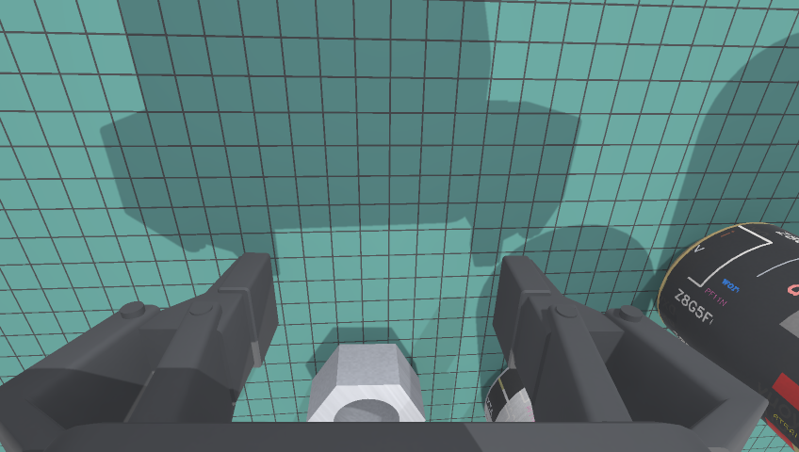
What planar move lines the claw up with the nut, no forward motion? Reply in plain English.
You'd go 0.8 cm left and 3.8 cm down.
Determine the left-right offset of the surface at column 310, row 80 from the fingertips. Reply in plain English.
That's 2.1 cm left.
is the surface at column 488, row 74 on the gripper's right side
Yes
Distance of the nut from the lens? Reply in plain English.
The nut sits about 13.8 cm away.
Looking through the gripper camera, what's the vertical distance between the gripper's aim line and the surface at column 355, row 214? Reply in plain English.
1.9 cm up in the wrist view.
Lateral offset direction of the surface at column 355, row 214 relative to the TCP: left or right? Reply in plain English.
Left for the surface at column 355, row 214.
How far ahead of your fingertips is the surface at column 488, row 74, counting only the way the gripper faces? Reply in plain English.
I'd say 1.8 cm.
